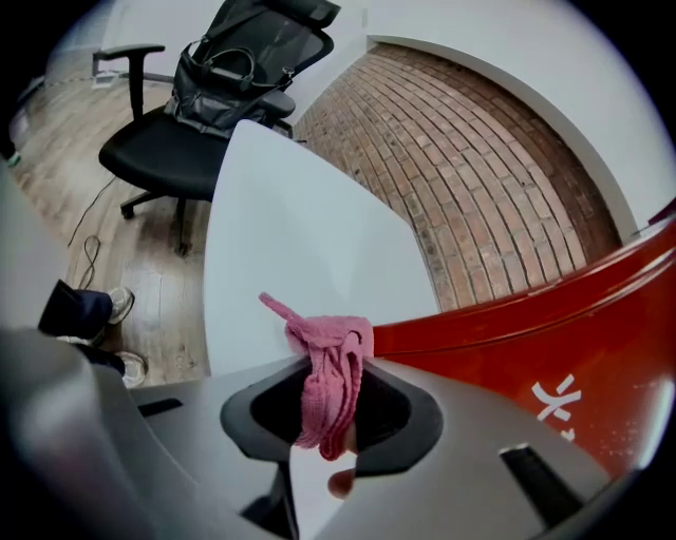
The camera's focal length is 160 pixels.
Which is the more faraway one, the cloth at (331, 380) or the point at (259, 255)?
the point at (259, 255)
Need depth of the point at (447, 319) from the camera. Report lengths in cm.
about 8.6 centimeters
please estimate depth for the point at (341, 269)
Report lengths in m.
about 0.190 meters
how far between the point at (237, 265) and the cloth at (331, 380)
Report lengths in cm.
about 10.1 centimeters
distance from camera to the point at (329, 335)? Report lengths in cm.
about 8.8 centimeters
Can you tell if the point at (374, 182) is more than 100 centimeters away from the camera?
no
